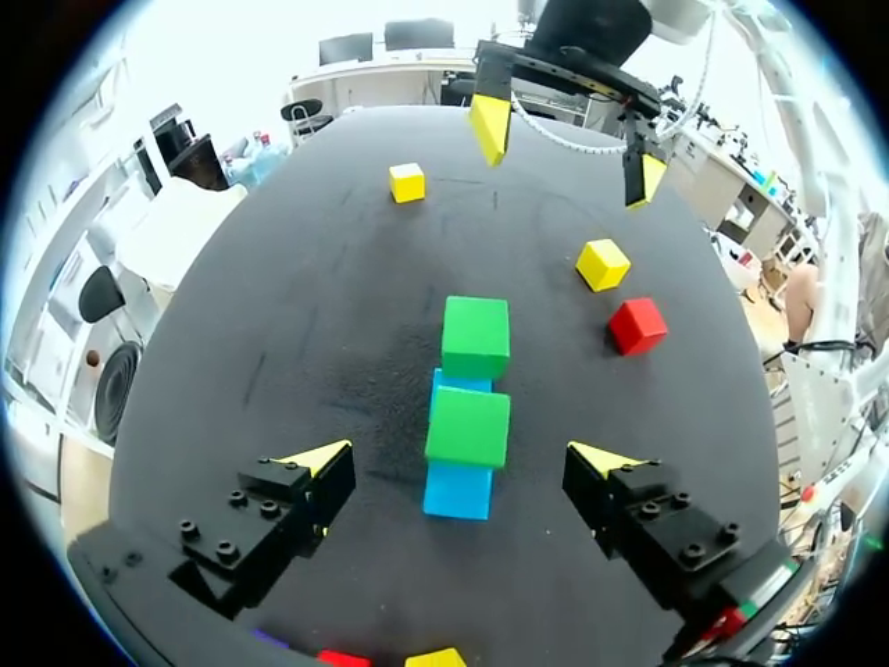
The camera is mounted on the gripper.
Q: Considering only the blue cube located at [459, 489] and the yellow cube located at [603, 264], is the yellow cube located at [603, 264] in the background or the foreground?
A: the background
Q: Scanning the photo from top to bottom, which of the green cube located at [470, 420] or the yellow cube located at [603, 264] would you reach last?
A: the green cube
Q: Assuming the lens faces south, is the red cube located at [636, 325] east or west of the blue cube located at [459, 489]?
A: west
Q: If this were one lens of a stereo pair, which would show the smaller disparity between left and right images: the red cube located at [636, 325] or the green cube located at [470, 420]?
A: the red cube
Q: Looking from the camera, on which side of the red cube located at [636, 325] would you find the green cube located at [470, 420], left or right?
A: left
